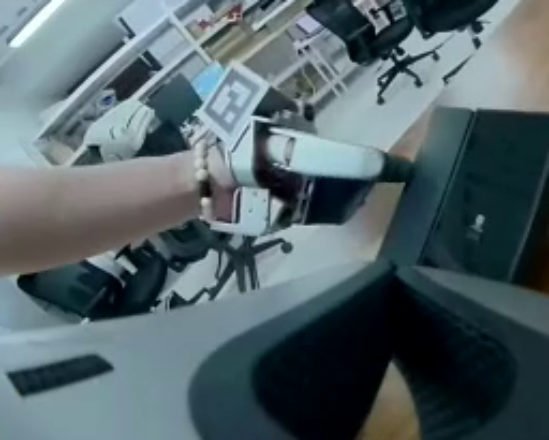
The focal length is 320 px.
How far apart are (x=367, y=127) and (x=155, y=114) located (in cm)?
144.7

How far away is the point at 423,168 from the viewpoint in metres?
0.234

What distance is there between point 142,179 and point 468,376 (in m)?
0.302

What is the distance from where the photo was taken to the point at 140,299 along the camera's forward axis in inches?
74.54

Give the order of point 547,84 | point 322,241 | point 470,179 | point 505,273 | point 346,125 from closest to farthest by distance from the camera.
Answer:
point 505,273
point 470,179
point 547,84
point 322,241
point 346,125

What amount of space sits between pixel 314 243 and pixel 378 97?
2.244m

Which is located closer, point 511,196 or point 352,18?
point 511,196

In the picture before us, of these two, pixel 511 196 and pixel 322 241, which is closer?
pixel 511 196

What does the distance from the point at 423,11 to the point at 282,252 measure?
1.615m

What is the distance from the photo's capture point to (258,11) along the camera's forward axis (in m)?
3.095

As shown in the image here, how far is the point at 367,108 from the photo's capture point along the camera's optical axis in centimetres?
246.7

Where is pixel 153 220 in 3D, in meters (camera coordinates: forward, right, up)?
(0.328, -0.114, -0.003)

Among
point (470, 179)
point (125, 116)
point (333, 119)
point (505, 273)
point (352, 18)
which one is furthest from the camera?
point (333, 119)

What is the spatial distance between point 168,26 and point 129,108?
7.096 feet

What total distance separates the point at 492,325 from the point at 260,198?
233 millimetres

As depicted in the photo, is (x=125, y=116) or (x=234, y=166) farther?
(x=125, y=116)

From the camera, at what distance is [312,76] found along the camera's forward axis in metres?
3.272

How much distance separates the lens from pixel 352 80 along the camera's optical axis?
10.718 ft

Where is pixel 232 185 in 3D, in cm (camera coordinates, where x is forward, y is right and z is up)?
(30.2, -3.8, 2.9)

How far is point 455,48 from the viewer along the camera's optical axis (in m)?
1.930

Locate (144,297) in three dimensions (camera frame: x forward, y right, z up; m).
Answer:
(1.890, -0.699, -0.429)

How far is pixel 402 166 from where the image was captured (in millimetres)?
246

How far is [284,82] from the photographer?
11.346ft
